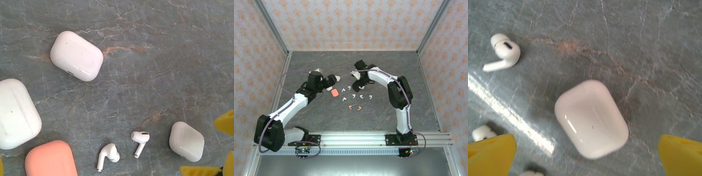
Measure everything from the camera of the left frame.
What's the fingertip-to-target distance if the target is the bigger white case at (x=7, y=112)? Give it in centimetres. 13.5 cm
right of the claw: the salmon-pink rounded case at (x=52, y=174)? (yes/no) No
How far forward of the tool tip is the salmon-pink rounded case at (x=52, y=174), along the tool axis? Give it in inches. 2.9 in
